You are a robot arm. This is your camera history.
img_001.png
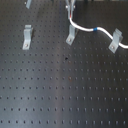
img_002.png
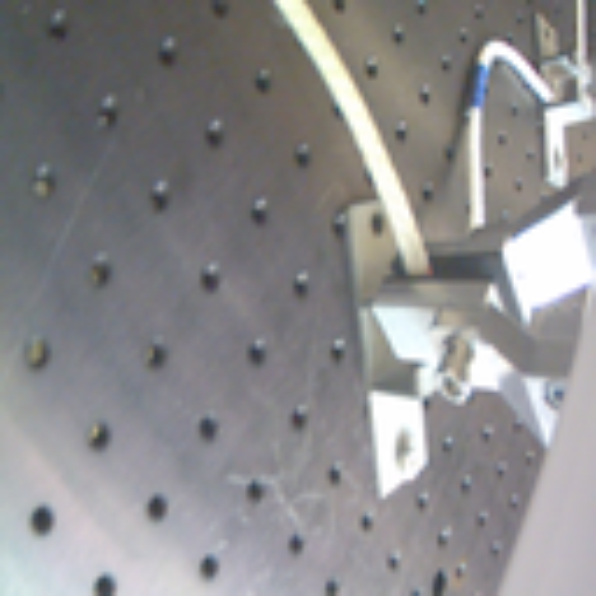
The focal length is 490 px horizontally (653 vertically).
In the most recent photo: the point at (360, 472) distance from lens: 188 mm
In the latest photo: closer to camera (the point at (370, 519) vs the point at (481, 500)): the point at (370, 519)
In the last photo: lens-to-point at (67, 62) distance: 126 mm
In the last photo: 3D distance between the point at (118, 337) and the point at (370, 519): 117 mm
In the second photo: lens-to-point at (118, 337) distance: 134 mm
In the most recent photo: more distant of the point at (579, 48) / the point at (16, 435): the point at (579, 48)
